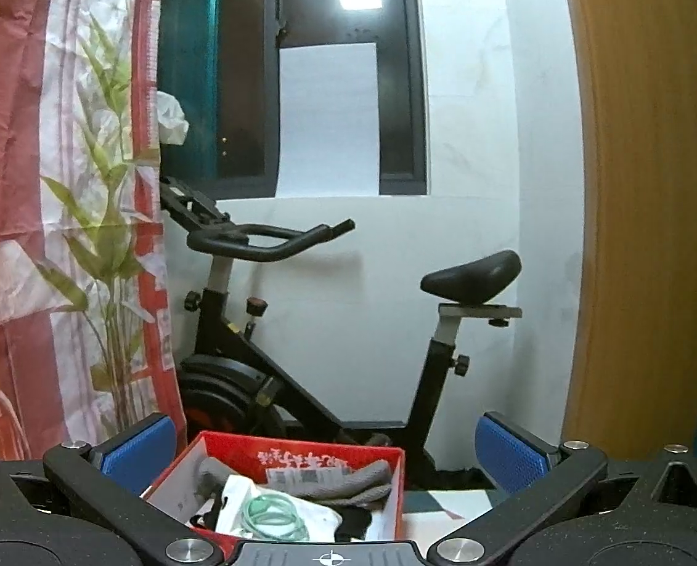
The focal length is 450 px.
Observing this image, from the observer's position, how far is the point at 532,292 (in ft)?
3.756

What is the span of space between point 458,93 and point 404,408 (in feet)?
3.188

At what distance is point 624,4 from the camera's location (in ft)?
2.002

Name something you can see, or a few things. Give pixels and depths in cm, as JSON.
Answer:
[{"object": "gray cloth", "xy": [348, 484], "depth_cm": 57.5}]

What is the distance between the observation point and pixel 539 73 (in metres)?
0.988

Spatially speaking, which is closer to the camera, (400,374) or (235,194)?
(400,374)

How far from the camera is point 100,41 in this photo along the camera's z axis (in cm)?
71.7

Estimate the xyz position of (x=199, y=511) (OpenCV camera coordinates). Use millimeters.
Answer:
(-211, 326, 576)

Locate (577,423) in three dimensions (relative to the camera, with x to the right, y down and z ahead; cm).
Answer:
(42.4, 25.1, 74.3)

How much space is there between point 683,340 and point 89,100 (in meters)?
1.191

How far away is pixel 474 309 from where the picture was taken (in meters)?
1.053

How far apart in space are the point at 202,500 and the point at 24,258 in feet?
1.506

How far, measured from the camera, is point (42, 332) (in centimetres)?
62.4

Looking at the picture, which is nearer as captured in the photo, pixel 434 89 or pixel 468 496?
pixel 468 496

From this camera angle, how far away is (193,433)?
3.881 ft

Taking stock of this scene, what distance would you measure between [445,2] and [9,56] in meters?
1.198

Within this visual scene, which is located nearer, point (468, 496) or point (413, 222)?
point (468, 496)

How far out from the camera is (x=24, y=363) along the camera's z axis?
22.82 inches
